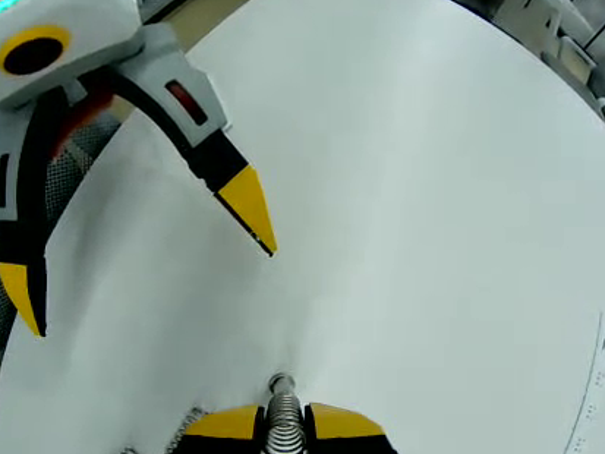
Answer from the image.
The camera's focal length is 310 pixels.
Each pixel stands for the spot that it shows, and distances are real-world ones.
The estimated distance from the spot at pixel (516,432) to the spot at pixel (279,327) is 9.9 inches.
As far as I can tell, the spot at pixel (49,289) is 7.4 inches from the camera.
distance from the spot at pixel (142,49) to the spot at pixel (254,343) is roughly 7.4 inches
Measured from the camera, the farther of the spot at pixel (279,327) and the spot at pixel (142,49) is the spot at pixel (279,327).
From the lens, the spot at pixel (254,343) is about 7.8 inches away.
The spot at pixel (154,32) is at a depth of 4.4 inches.
